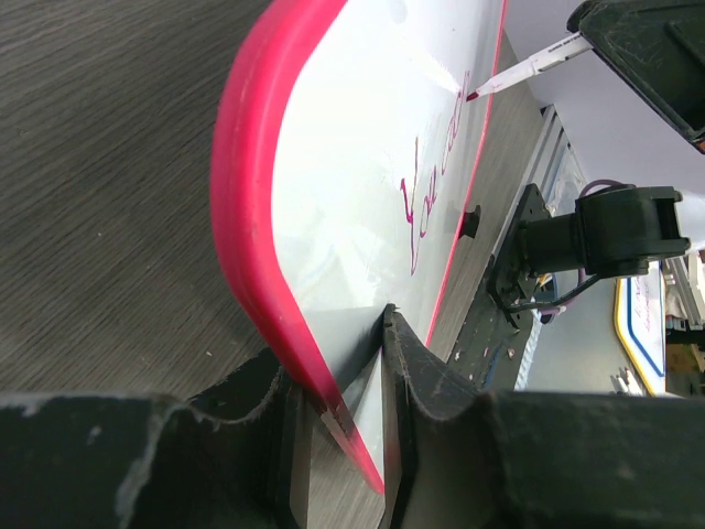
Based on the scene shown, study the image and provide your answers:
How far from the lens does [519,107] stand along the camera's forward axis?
59.1 centimetres

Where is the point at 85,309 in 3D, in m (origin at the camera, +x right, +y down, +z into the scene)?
(-0.117, 0.018, 0.188)

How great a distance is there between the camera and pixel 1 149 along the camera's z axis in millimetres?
175

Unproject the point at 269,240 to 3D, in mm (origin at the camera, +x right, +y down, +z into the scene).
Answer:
(-12, -4, 63)

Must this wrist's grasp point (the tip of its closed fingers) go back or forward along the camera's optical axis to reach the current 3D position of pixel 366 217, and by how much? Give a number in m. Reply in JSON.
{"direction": "back", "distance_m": 0.042}

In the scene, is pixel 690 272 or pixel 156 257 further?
pixel 690 272

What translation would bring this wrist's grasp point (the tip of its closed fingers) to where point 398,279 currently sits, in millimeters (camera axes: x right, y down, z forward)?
(20, -14, 9)

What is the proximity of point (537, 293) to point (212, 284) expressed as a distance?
41.9cm

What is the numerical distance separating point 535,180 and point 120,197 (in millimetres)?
535

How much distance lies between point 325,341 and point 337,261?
0.061 feet

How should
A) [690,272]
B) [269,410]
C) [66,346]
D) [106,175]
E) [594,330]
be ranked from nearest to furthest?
[269,410] < [66,346] < [106,175] < [594,330] < [690,272]

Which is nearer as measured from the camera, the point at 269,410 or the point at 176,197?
the point at 269,410

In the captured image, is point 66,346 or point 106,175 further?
point 106,175

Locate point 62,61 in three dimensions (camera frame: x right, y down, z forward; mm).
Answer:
(-133, -94, 196)

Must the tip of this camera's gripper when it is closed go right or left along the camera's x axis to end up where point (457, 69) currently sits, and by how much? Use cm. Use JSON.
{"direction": "right", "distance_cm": 4.8}

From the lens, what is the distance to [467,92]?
222 millimetres

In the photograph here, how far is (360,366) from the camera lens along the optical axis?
0.133 meters

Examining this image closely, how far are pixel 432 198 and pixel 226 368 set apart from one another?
0.139 meters

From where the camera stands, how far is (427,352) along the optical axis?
0.103m

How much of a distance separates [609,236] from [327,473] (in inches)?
13.20

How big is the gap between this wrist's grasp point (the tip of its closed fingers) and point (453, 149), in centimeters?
11.8

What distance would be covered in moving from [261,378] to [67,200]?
15.8cm

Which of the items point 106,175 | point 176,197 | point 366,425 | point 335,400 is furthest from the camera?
point 176,197

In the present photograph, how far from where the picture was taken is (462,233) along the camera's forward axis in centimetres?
39.7

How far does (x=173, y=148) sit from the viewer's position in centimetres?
22.8

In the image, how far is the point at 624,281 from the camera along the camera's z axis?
0.788 meters

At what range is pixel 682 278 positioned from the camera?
123.5cm
